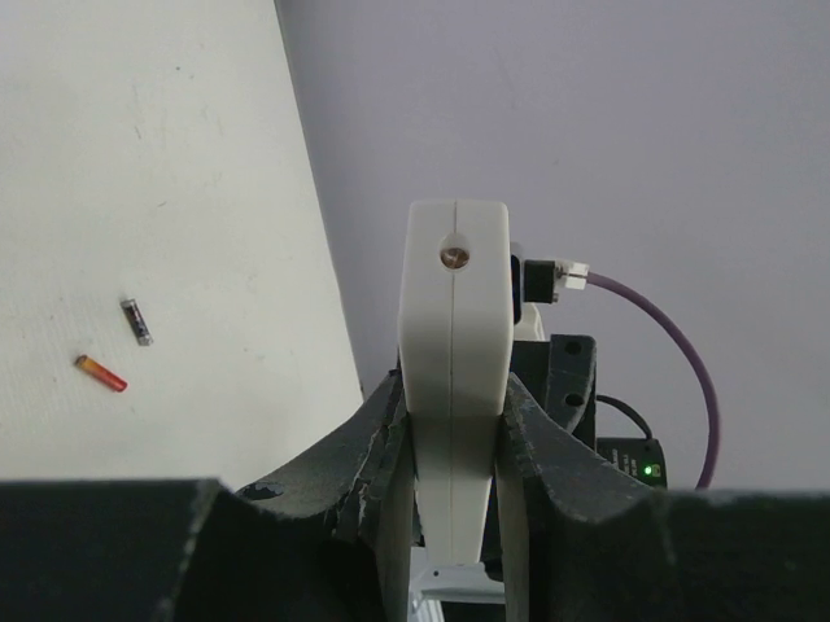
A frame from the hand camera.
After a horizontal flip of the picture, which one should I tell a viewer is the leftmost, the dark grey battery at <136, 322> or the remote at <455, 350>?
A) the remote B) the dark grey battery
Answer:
A)
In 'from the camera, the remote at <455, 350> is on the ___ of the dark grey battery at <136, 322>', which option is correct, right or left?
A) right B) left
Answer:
A)
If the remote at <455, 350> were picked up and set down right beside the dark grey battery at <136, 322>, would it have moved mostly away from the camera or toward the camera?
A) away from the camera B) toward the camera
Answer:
A)
